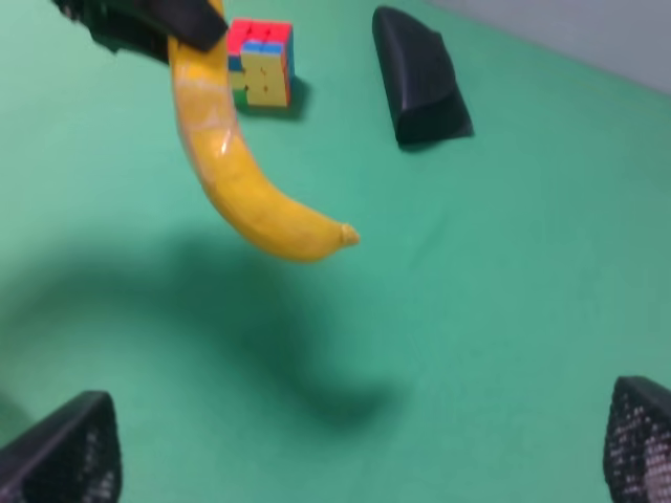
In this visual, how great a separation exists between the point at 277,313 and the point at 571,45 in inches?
16.84

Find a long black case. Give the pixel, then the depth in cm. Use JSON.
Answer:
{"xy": [419, 80], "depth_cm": 56.4}

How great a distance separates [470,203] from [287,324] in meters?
0.19

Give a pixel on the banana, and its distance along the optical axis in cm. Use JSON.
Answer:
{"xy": [236, 178], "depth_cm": 34.3}

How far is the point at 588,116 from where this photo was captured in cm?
59.6

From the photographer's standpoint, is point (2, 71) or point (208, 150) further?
point (2, 71)

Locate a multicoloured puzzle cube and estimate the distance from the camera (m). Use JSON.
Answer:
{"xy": [261, 63], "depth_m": 0.580}

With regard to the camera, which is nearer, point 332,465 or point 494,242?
point 332,465

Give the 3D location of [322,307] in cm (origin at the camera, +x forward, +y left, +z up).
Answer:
(45.3, 1.1, -3.9)

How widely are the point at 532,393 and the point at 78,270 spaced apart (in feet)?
1.09

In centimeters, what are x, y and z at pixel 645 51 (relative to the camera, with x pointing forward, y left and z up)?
(61.0, -29.1, 19.0)

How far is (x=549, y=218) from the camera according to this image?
20.13 inches

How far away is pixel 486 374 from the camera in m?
0.42

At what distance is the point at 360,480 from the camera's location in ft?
1.22

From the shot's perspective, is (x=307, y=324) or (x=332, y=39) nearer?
(x=307, y=324)

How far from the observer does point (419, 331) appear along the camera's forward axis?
43.9 cm

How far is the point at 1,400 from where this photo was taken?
0.41 m

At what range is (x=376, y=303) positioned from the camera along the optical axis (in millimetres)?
455

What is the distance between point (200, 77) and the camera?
0.35 metres

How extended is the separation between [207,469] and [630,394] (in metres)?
0.31
